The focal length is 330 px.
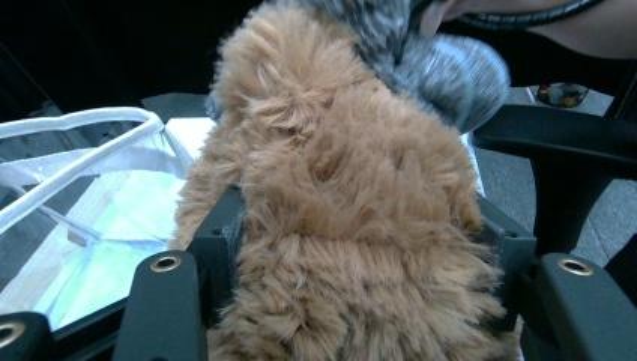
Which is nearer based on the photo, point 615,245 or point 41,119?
point 41,119

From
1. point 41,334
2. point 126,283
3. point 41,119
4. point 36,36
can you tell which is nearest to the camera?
point 41,334

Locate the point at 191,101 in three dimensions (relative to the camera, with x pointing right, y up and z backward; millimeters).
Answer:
(-658, 410, -1685)

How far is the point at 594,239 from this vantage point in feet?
3.31

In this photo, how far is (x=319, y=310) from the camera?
7.7 centimetres

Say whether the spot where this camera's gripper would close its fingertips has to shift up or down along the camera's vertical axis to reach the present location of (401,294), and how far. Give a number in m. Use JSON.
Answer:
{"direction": "down", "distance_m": 0.019}

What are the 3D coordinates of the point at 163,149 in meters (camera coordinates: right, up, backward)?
(-0.124, 0.025, -0.259)

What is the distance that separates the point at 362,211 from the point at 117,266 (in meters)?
0.40

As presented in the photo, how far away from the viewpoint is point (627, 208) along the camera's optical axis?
1.07 m

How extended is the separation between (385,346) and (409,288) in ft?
0.05

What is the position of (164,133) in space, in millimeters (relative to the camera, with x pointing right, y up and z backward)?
(-117, 36, -246)

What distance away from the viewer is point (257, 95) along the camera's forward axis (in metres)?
0.11

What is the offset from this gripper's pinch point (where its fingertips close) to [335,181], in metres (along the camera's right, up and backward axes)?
(-0.005, 0.007, 0.026)

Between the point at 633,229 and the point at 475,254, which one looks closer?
the point at 475,254

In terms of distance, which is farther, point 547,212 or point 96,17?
point 96,17

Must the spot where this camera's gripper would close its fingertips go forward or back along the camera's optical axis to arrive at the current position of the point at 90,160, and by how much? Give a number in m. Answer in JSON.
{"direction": "forward", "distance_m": 0.099}

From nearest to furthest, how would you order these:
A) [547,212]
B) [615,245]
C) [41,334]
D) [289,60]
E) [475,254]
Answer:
[41,334]
[475,254]
[289,60]
[547,212]
[615,245]

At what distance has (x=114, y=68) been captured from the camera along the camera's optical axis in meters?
1.46

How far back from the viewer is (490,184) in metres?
1.21

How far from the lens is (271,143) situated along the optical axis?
3.72 inches

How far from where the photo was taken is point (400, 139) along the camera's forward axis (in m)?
0.09

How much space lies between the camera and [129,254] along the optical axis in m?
0.39

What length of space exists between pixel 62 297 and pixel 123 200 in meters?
0.14

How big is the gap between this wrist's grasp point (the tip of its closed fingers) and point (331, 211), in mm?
30

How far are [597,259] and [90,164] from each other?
1.27 meters

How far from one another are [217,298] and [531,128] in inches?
17.44

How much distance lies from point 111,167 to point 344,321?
0.23 m
